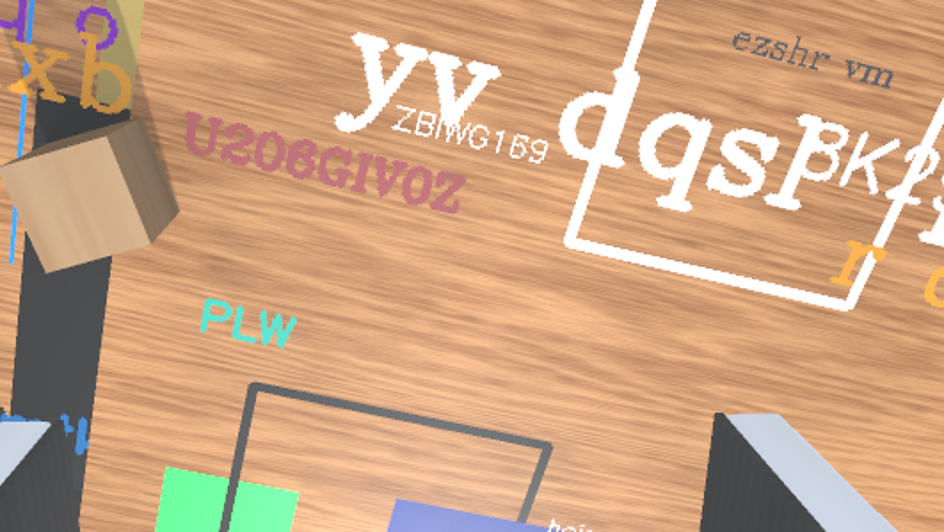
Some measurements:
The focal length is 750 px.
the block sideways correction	Left by 74 mm
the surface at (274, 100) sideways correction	Left by 31 mm
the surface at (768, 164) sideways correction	Right by 110 mm
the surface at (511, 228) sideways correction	Right by 37 mm
